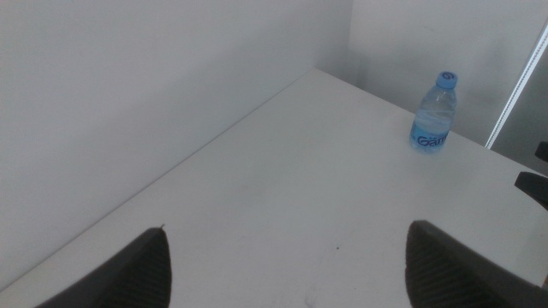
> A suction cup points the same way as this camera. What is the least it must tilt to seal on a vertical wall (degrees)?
approx. 48 deg
